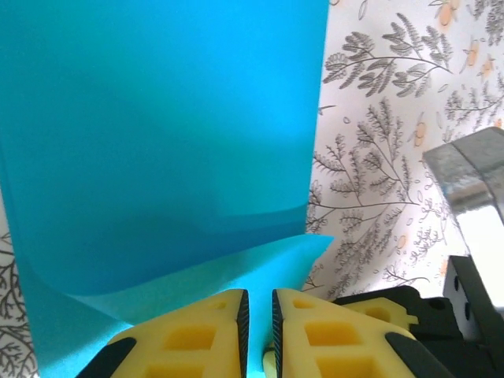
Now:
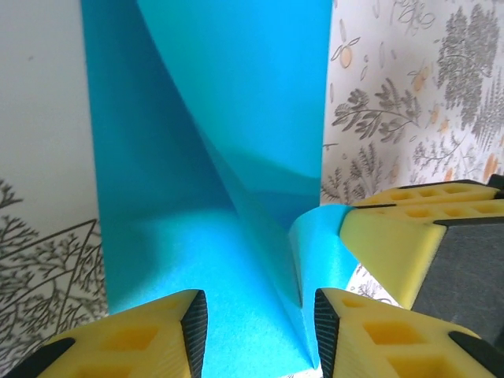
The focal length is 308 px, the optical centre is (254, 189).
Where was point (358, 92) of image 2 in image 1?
[357, 36]
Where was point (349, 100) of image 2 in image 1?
[344, 48]
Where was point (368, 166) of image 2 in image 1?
[382, 129]
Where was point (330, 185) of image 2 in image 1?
[330, 157]
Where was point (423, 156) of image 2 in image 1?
[459, 108]
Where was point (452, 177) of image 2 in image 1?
[502, 130]
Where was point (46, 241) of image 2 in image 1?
out of view
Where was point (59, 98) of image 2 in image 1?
out of view
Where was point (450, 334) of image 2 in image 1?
on the gripper
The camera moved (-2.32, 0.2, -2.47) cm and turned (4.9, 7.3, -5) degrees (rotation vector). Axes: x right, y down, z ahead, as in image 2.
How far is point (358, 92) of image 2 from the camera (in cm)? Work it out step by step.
In image 1: (357, 36)
Lens distortion: small
Without the rotation = (357, 36) rotated by (-4.9, -7.3, 5) degrees = (323, 79)
Parallax in x = 323 - 358 = -35 px
Pixels from centre = 323 - 254 = 69 px
Depth = (focal length · move right - pixels from centre · move ahead) / parallax = (308 · (-2.32) - 69 · (-2.47)) / (-35) = (-714.56 - (-170.43)) / (-35) = -544.13 / (-35) = 15.5 cm
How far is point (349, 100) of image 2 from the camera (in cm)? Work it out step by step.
In image 1: (344, 48)
Lens distortion: small
Without the rotation = (344, 48) rotated by (-4.9, -7.3, 5) degrees = (311, 88)
Parallax in x = 311 - 349 = -38 px
Pixels from centre = 311 - 254 = 57 px
Depth = (focal length · move right - pixels from centre · move ahead) / parallax = (308 · (-2.32) - 57 · (-2.47)) / (-38) = (-714.56 - (-140.79)) / (-38) = -573.77 / (-38) = 15.1 cm
